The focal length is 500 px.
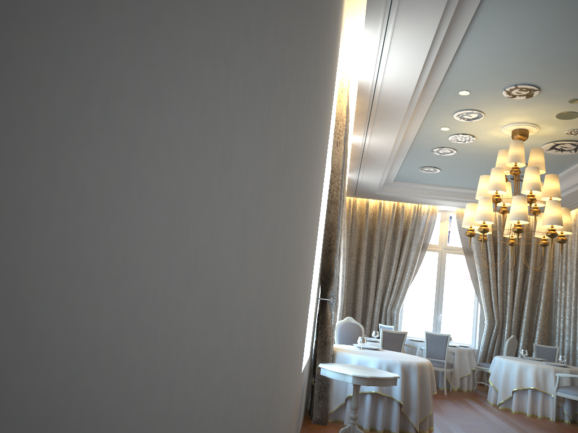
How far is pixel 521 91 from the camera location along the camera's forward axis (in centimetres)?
629

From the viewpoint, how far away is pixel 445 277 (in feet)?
61.1

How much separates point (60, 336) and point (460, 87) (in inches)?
263

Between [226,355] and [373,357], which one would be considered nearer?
[226,355]

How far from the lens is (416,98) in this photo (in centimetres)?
644

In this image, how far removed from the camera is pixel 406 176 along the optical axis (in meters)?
10.9

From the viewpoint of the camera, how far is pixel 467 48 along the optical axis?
547 centimetres

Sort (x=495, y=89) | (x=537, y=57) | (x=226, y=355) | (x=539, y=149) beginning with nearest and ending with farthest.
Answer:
(x=226, y=355), (x=537, y=57), (x=495, y=89), (x=539, y=149)

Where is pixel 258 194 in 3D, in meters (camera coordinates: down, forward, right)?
(-0.05, 1.27, -0.08)

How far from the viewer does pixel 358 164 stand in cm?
954

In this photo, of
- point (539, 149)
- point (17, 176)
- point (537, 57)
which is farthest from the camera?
point (539, 149)

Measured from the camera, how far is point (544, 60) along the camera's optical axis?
553 centimetres

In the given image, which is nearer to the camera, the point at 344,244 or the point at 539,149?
the point at 539,149

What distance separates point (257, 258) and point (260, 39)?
56 centimetres

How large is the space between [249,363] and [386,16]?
4056 millimetres

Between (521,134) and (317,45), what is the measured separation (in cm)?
592

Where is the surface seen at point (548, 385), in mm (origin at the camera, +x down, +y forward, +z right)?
(2760, 8172, 4234)

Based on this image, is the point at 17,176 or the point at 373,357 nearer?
the point at 17,176

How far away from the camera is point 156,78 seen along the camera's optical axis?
0.55m

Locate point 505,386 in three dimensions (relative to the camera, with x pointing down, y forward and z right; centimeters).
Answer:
(291, 856, 370)

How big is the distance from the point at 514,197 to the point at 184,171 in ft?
22.4

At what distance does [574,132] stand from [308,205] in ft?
20.0

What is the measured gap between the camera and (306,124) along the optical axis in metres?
2.35
